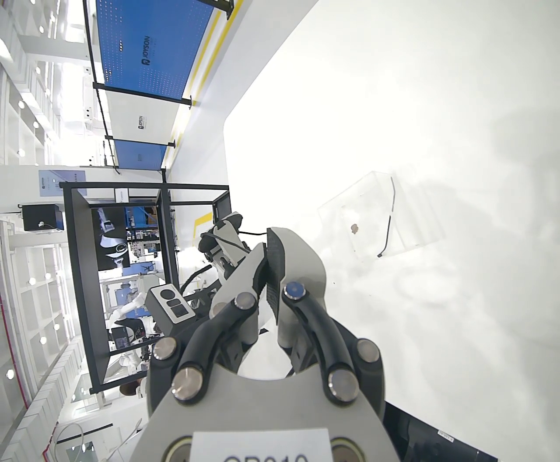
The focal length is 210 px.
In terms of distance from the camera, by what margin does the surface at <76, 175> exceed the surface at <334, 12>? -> About 303.8 cm.
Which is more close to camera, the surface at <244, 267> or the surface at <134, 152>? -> The surface at <244, 267> is in front.
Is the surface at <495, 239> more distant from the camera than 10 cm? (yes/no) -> yes
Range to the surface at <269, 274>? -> The camera is 10.9 cm from the surface at <269, 274>.
